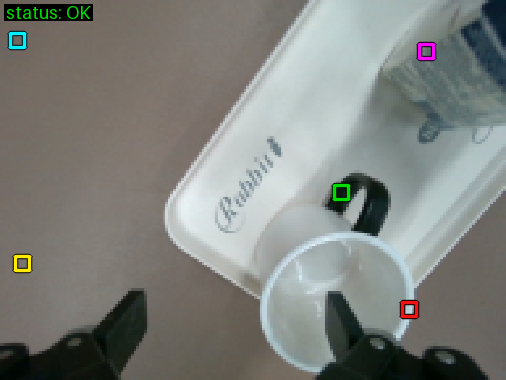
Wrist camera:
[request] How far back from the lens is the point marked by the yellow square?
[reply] 25.8 centimeters.
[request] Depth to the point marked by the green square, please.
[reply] 23.8 centimeters.
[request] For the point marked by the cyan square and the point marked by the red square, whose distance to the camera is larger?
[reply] The point marked by the cyan square.
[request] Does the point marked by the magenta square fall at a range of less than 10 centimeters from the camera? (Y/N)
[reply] N.
